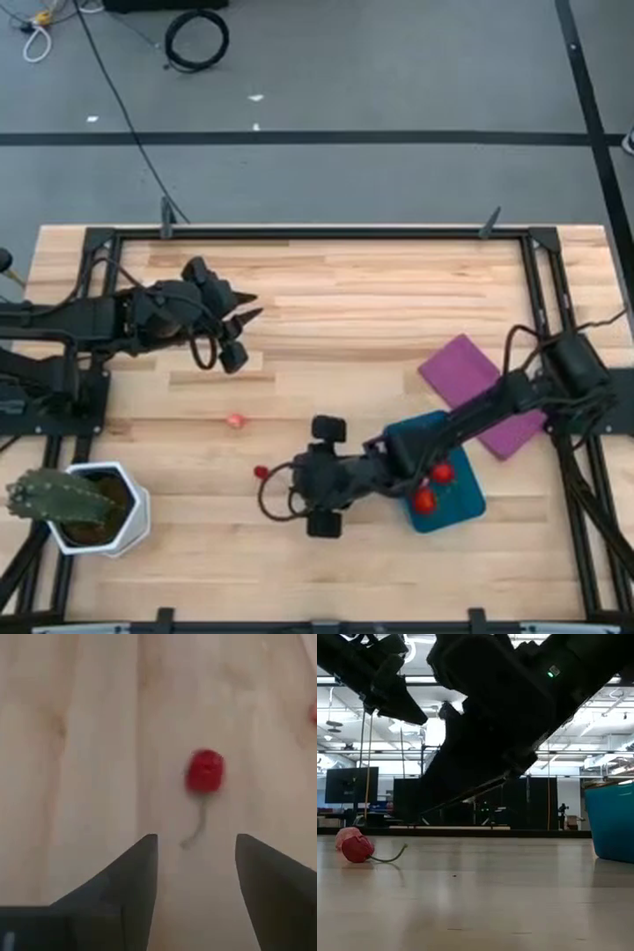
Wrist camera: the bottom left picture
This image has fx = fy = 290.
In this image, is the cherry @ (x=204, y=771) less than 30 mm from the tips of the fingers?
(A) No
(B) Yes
(A)
